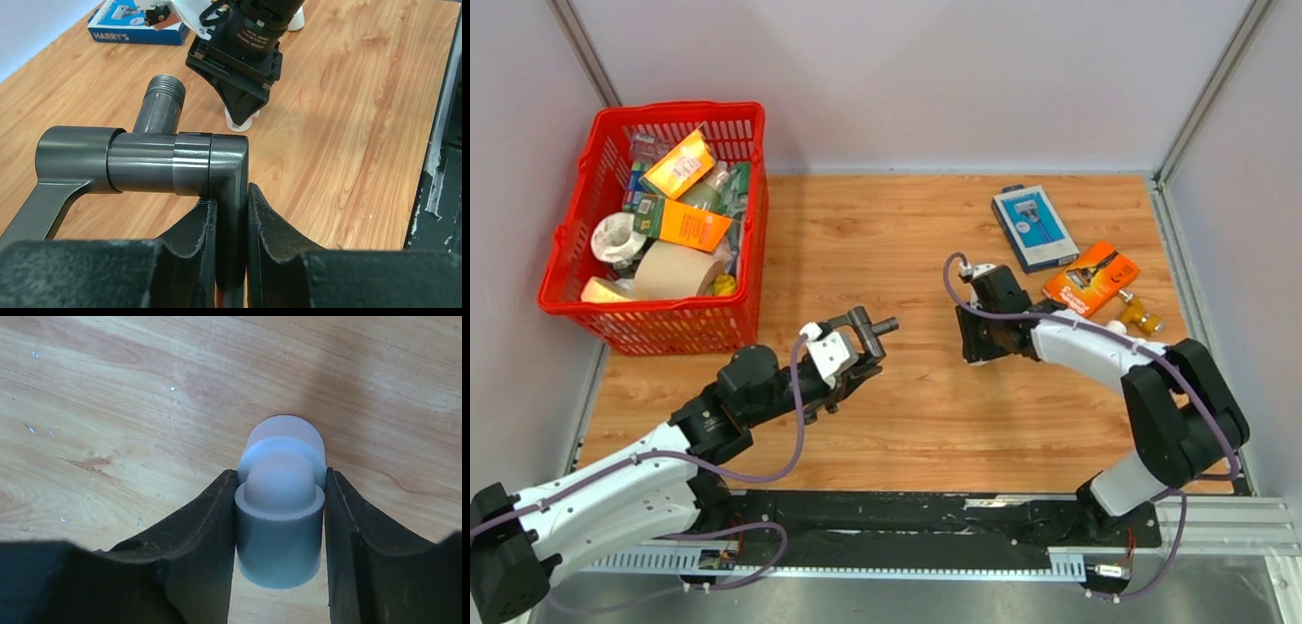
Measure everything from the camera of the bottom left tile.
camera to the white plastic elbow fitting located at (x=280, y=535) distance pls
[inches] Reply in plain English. The distance between the lens and the white plastic elbow fitting located at (x=280, y=535) is 4.6 in.
